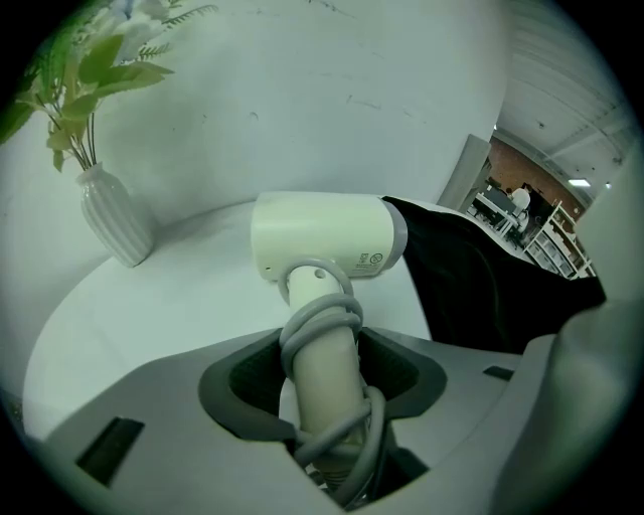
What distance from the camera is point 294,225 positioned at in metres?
0.099

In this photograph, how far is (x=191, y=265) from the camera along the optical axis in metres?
0.145

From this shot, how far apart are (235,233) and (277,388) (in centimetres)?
17.8

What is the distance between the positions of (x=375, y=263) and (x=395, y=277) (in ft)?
0.185

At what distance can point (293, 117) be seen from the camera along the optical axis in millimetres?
177

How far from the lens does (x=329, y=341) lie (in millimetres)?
65

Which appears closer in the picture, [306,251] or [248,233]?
[306,251]

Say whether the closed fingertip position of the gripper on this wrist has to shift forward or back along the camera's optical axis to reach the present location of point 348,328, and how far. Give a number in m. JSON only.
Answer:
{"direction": "back", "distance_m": 0.036}

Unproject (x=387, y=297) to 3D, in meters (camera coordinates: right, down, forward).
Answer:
(0.067, 0.042, 0.144)

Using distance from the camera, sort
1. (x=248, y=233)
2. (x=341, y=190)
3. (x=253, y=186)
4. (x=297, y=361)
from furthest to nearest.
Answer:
(x=341, y=190), (x=253, y=186), (x=248, y=233), (x=297, y=361)

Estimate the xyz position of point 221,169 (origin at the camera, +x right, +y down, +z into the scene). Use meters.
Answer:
(-0.140, -0.122, 0.175)

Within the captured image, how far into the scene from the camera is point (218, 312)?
4.63 inches

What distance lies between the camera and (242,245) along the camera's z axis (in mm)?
172

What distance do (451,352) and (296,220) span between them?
0.355 feet

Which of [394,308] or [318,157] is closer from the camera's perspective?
[394,308]

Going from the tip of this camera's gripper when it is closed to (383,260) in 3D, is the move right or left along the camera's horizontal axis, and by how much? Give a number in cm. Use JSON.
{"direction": "right", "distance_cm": 4.6}

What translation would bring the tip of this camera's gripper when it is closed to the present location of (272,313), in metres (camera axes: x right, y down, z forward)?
(-0.051, -0.003, 0.014)

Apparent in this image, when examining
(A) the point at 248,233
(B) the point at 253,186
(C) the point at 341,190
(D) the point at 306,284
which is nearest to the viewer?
(D) the point at 306,284

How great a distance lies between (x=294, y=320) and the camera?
0.235 ft

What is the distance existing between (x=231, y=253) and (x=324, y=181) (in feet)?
0.734

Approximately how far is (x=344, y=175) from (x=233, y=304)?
0.312m

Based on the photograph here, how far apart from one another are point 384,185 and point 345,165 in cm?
17.9

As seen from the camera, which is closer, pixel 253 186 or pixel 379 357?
pixel 379 357

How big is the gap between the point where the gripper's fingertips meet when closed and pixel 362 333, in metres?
0.032

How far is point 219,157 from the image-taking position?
0.535 ft

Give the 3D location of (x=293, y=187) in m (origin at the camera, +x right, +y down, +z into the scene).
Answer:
(-0.051, -0.125, 0.262)

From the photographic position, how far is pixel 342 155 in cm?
26.8
